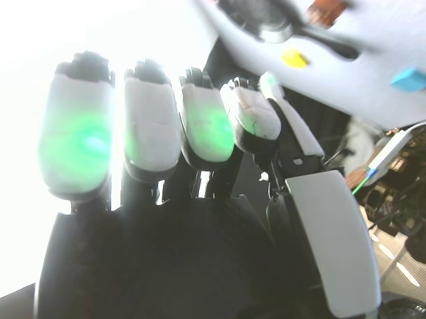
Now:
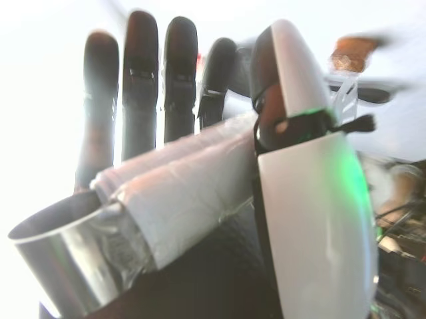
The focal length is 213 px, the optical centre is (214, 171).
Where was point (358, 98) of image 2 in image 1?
[333, 50]
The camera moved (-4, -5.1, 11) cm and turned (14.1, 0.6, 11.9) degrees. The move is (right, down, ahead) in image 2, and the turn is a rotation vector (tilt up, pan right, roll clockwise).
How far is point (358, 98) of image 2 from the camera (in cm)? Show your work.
Match in image 1: (333, 50)
Lens distortion: too large to triangulate
Depth ≈ 29.8 cm
